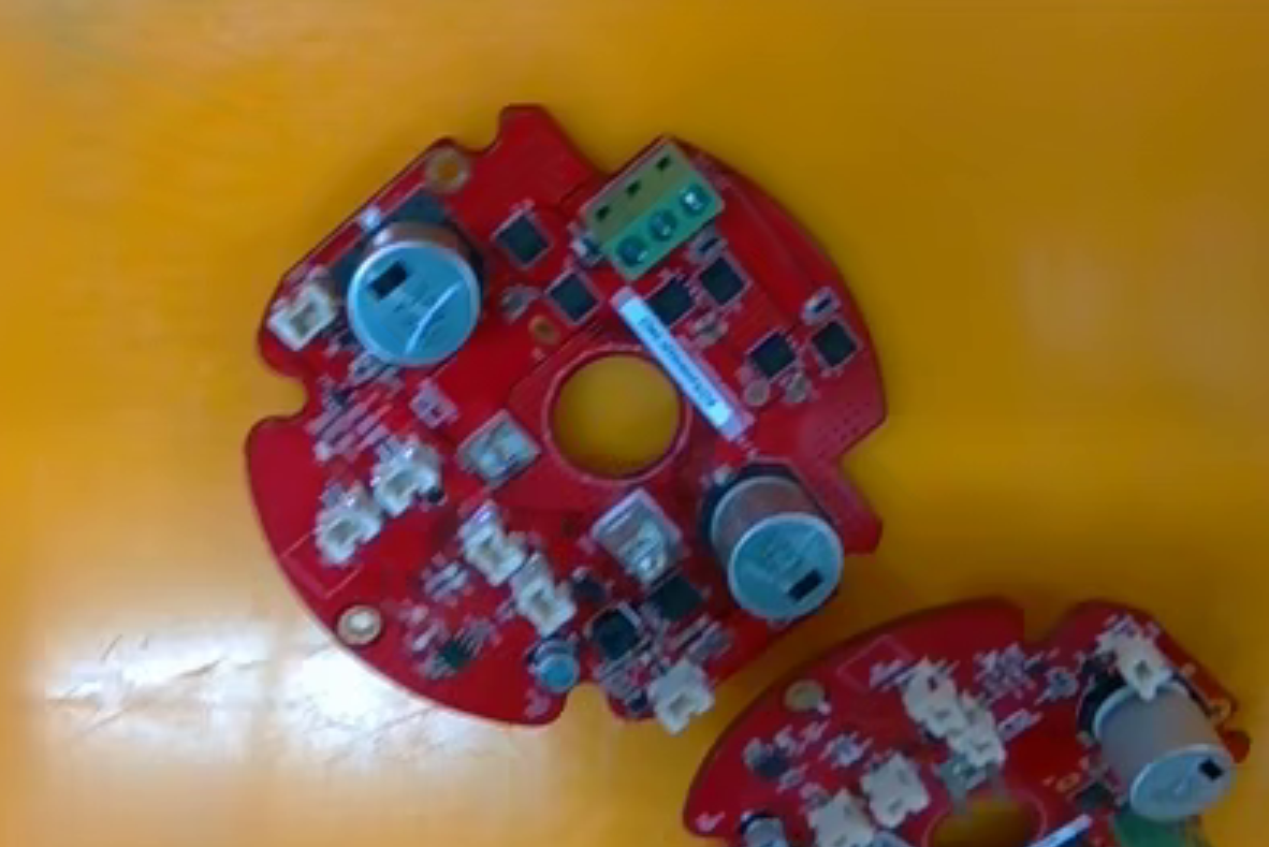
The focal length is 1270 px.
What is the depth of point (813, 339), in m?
0.179
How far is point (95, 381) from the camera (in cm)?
18.8
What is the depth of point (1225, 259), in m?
0.175
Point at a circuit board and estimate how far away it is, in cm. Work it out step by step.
Pixel: (426, 494)
Edges: (336, 637), (791, 219)
Span in the image = sqrt((791 - 336)**2 + (637 - 219)**2) = 618 px
Physical span ~ 9.4 cm
Distance = focal length * physical span / span in the image = 1270 * 9.4 / 618 = 19.3 cm
